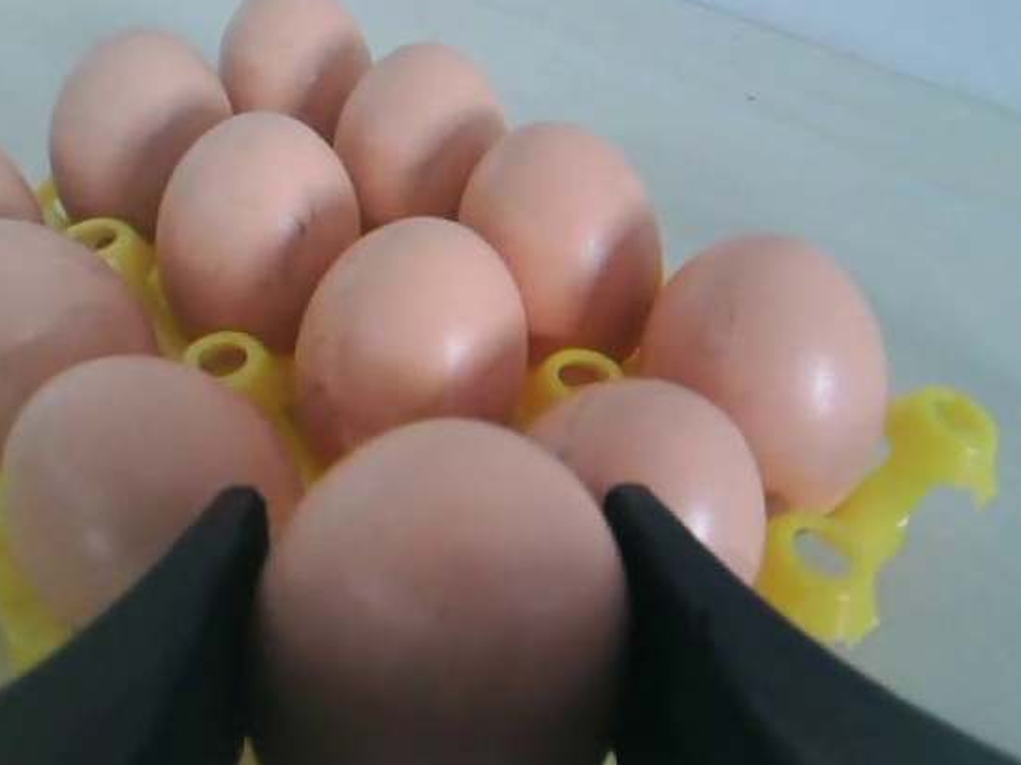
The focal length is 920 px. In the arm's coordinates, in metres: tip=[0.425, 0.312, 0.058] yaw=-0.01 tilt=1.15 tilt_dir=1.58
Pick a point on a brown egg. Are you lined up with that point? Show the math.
Brown egg: at (758, 326)
Spot straight below the gripper: (436, 552)
Gap right in the image ≈ 0.053 m
Gap up in the image ≈ 0.045 m
Image right, in the arm's axes = (cos(yaw), sin(yaw)) = (cos(-0.01), sin(-0.01)) = (1.000, -0.010)
Image up, in the arm's axes = (-sin(yaw), cos(yaw)) = (0.010, 1.000)
Move = gap right × image right + gap up × image up = 0.053 × (1.000, -0.010) + 0.045 × (0.010, 1.000) = (0.053, 0.044) m
New position = tip + move = (0.425, 0.312) + (0.053, 0.044) = (0.478, 0.356) m
Length of the move = √(0.053² + 0.044²) = 0.069 m
Lined up (within 0.02 m)? 0.069 ≥ 0.02, so no
